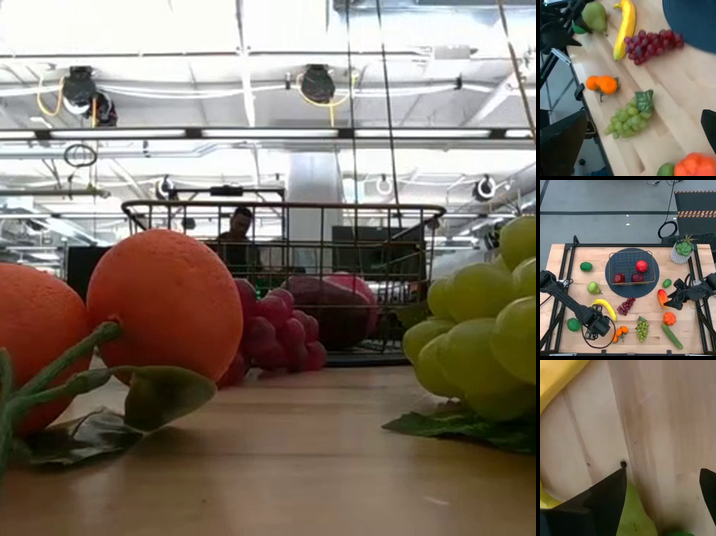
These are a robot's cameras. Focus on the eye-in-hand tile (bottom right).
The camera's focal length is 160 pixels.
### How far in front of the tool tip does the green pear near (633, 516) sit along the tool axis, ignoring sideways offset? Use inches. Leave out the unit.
0.9

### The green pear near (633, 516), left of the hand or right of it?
left

